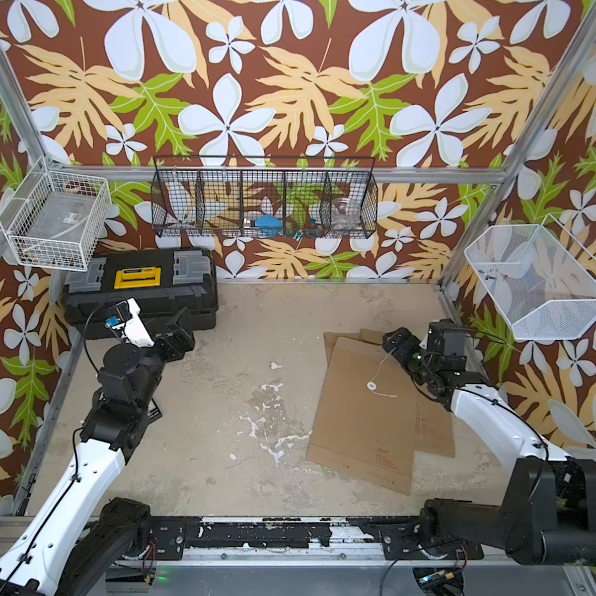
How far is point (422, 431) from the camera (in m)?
0.899
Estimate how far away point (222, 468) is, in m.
0.855
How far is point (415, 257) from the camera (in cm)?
120.1
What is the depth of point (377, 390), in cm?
97.2
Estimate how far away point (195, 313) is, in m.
1.002
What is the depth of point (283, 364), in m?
1.031
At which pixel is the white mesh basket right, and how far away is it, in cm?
(521, 265), 90.5 cm
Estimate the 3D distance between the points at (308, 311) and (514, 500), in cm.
76.7
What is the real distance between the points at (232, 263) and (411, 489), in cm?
81.9
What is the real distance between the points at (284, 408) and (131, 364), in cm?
51.3
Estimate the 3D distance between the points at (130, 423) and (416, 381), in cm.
61.4
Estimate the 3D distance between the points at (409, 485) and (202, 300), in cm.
67.4
